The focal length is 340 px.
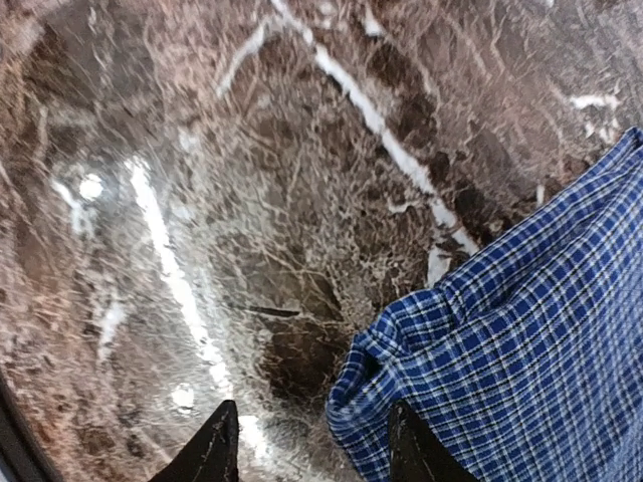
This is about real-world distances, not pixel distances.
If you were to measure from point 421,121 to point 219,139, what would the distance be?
2.84 inches

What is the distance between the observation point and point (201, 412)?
116 mm

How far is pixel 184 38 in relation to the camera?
0.112m

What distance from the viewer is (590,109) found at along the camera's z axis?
0.383ft

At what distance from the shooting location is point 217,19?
0.112m

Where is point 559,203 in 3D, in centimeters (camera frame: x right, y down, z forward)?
(9.3, -1.5, 10.7)

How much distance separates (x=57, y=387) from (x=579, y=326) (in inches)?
8.04

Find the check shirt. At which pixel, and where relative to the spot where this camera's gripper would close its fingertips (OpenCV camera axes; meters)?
[522,341], offset (0.062, -0.022, -0.007)

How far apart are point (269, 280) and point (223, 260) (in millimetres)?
17

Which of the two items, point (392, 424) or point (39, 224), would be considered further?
point (39, 224)

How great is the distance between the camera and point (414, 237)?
0.116 metres

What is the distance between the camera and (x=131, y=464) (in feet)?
0.379

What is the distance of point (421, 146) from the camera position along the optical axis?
4.54 inches

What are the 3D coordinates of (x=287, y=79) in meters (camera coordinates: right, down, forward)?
(-0.009, -0.058, 0.113)

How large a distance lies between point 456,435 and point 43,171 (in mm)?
182

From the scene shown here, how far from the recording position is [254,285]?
0.115m

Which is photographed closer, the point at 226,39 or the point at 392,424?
the point at 392,424
